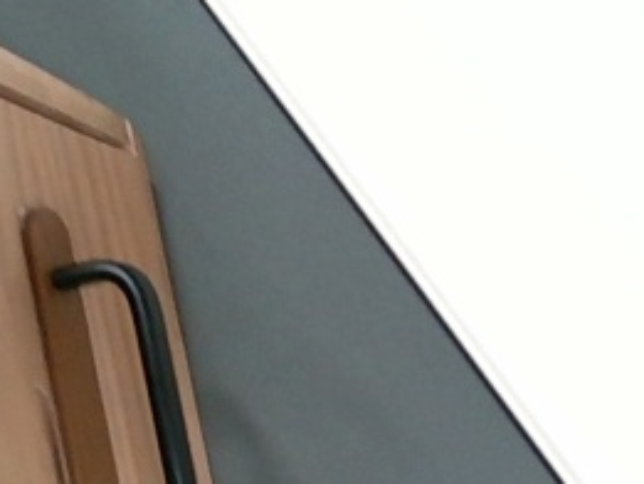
Estimate depth: point (208, 13).
A. 0.45 m B. 1.97 m C. 0.94 m D. 4.14 m
A

Give me the range from the camera to point (62, 188).
A. 0.21 m B. 0.33 m C. 0.13 m D. 0.53 m
B

I need to know which is nearer the camera, point (1, 230) or point (280, 428).
A. point (1, 230) B. point (280, 428)
A

How far away from the viewer does point (435, 416) sit?
A. 0.29 m B. 0.60 m C. 0.21 m D. 0.42 m
D

depth of point (319, 465)
A. 0.43 m B. 0.74 m
A

What's the z-distance of point (435, 418) from the camera?
A. 0.42 m B. 0.84 m
A

